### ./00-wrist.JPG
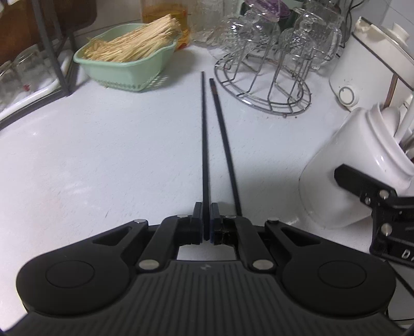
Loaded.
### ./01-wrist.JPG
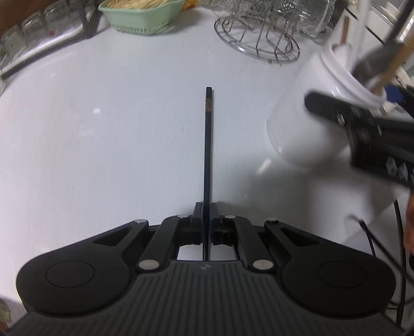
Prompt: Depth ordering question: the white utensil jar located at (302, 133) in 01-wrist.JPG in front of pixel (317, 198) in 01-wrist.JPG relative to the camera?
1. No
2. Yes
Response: 2

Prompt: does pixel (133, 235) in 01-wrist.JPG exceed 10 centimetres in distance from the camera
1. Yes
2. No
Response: 2

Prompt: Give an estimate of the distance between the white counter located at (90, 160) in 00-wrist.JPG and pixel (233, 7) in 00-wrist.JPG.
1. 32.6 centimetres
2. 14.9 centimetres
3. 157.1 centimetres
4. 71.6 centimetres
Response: 1

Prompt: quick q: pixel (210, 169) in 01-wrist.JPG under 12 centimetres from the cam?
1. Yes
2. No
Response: 2

